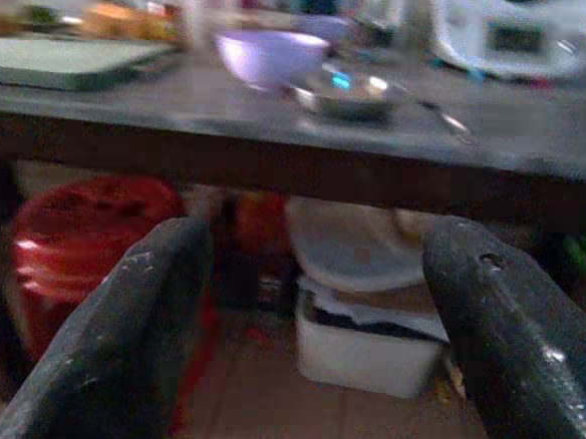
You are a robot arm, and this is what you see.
(1) Between the white box near (371, 318) and the steel bowl near (348, 89), which is at greater depth?
A: the steel bowl B: the white box
Solution: B
(2) What's nearer the camera in this picture, the spot at pixel (222, 361) or the fork near (447, 118)?
A: the fork near (447, 118) B: the spot at pixel (222, 361)
Solution: A
(3) Depth-wise, how much farther is the spot at pixel (136, 11) than the spot at pixel (577, 147)?
A: 32.8 centimetres B: 57.8 centimetres
Solution: A
(4) Which is nearer to the camera, would you say: the spot at pixel (390, 48) or the spot at pixel (477, 243)?
A: the spot at pixel (390, 48) B: the spot at pixel (477, 243)
Solution: B
(5) Of the two, the spot at pixel (176, 226) and the spot at pixel (365, 315), which one is farther back?
A: the spot at pixel (176, 226) B: the spot at pixel (365, 315)
Solution: B
